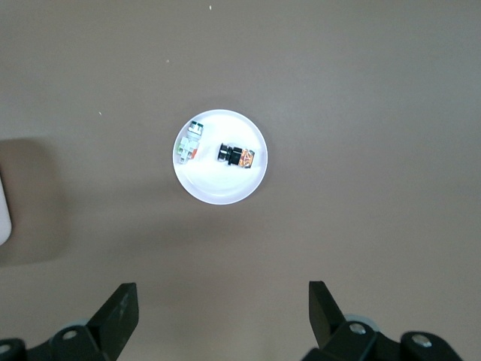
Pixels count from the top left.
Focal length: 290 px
### For the next grasp on the small green-and-white component, shift left or shift right?
Left

### Seen from my wrist camera, is the small green-and-white component above or below my line, and how far in cm?
8.9 centimeters up

### Tell me how to nudge the arm so it's aiming right at the orange switch. Report lengths in cm.
0.5 centimeters to the right and 6.2 centimeters up

### Does the pale pink plate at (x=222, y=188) appear on the left or right relative to the tool tip?
Left

